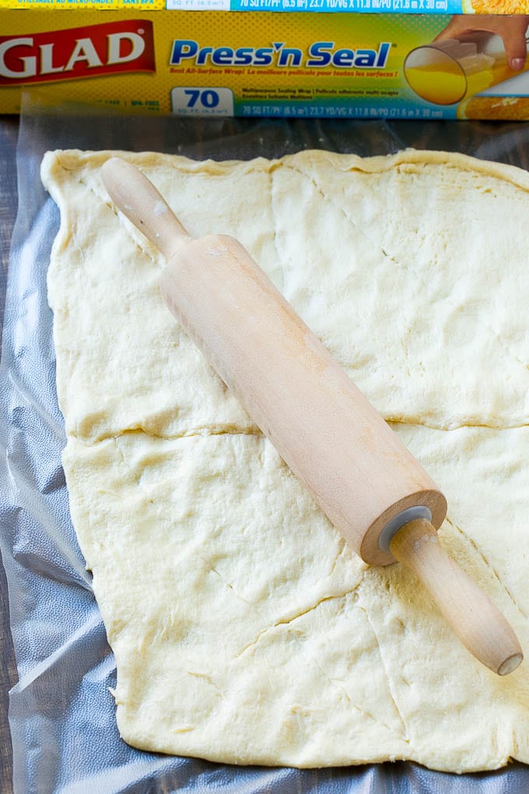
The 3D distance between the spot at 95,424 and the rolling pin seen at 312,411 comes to 14.2 cm.
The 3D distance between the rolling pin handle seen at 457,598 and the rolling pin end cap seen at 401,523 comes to 4.9 cm.
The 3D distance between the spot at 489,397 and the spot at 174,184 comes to 25.2 cm.
